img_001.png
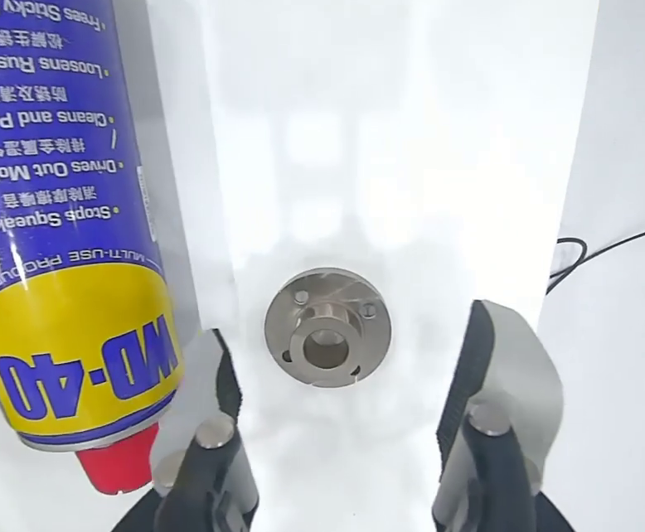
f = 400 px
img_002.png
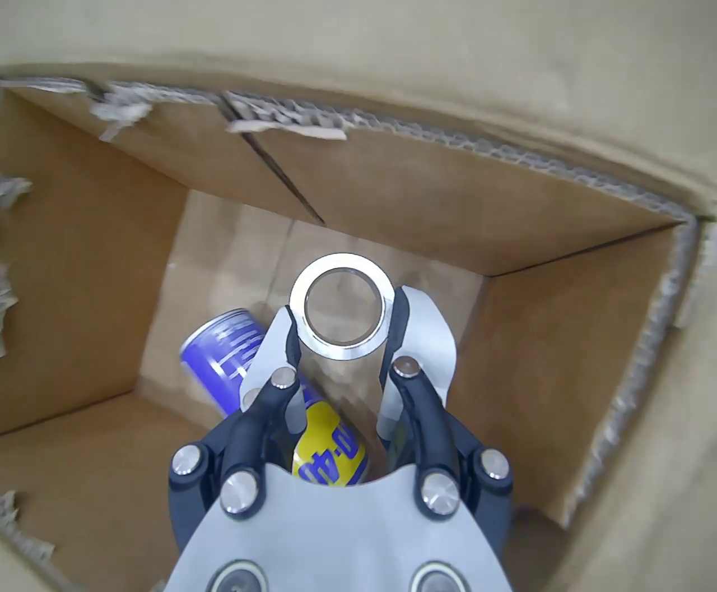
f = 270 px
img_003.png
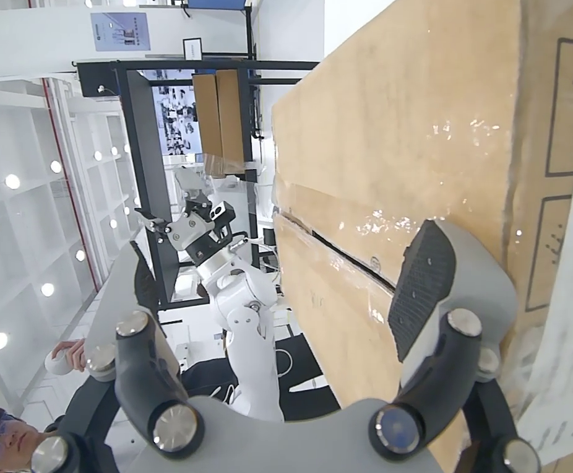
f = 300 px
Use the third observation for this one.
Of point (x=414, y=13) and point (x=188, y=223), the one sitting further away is point (x=188, y=223).
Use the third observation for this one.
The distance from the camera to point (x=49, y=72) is 2999 mm.
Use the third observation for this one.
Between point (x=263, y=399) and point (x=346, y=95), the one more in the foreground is point (x=346, y=95).
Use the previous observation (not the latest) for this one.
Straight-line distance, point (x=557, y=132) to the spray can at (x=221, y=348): 212 mm.
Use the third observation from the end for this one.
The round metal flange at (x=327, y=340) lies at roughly 181 mm from the camera.
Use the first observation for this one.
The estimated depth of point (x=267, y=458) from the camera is 218 mm.
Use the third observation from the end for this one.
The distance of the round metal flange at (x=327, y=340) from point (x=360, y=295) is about 26 mm.
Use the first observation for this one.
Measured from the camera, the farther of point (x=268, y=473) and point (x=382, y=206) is point (x=268, y=473).
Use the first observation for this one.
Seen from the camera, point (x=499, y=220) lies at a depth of 167 mm.
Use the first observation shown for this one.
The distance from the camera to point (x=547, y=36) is 146 mm.
